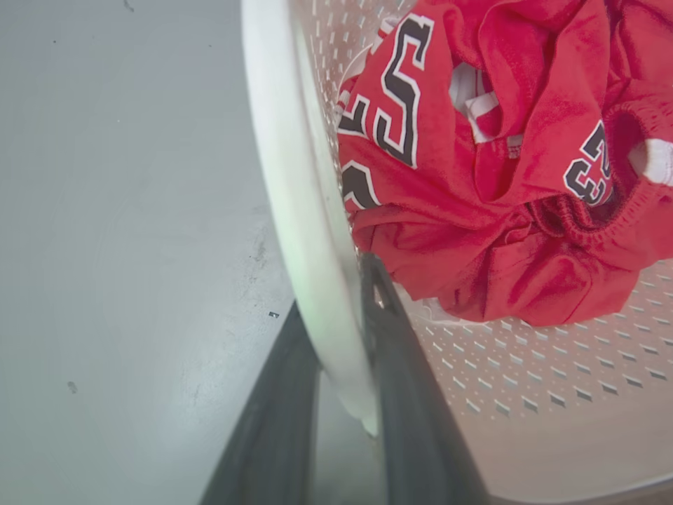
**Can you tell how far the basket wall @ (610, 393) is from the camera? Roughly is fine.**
It's about 170 mm away.

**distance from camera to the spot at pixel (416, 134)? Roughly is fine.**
Approximately 162 mm.

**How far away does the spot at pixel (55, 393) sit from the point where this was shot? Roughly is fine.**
375 mm from the camera.

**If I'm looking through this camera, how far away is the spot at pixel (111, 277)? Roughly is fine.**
Maybe 359 mm.

